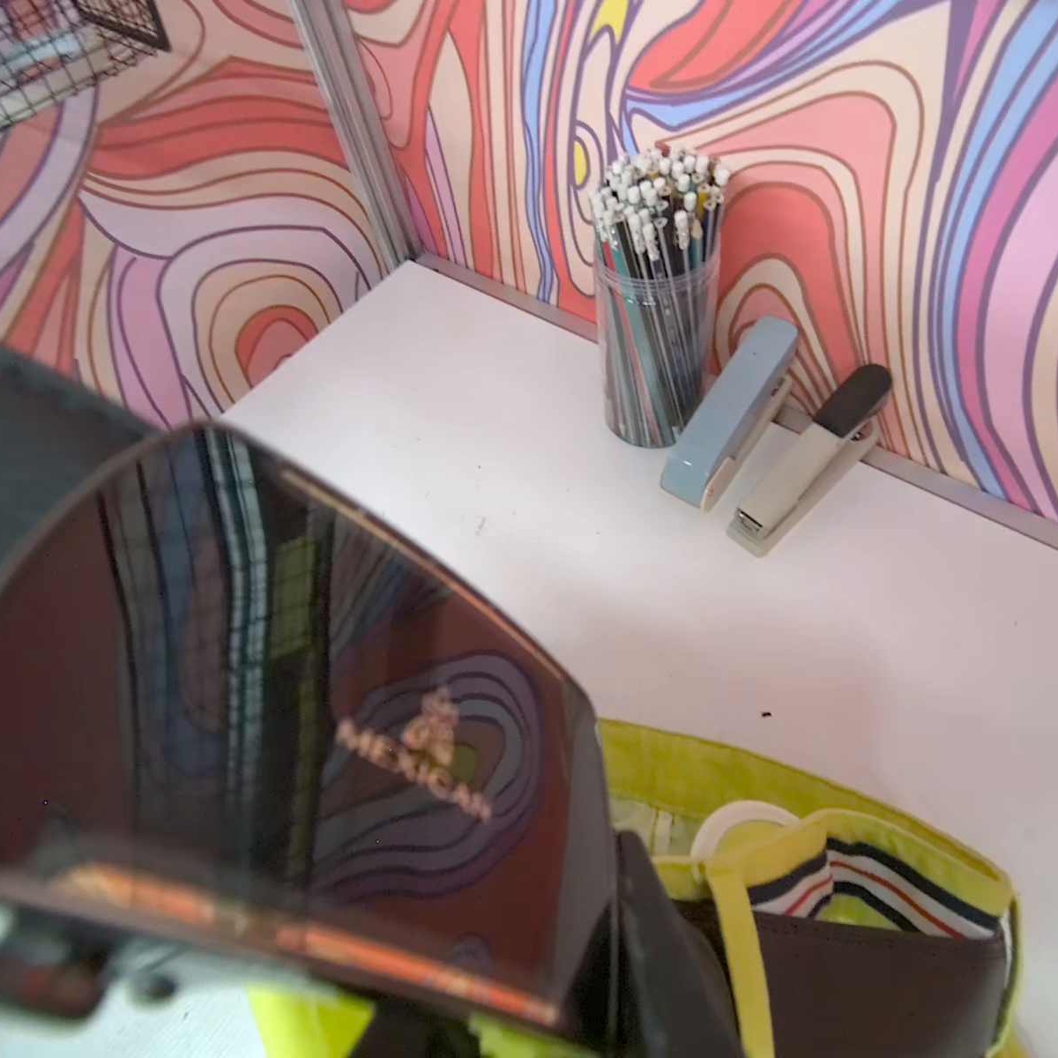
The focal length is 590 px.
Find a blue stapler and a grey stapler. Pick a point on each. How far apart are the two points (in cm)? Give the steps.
Blue stapler: at (734, 413), depth ≈ 43.7 cm
Grey stapler: at (808, 466), depth ≈ 42.2 cm
Offset in the image plane ≈ 6.2 cm
Depth offset = 43.7 - 42.2 = 1.5 cm
Total distance = √(offset in the image plane² + depth offset²) = √(6.2² + 1.5²) = 6.4 cm
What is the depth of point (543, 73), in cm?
46.6
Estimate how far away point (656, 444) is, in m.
0.495
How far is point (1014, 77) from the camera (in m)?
0.305
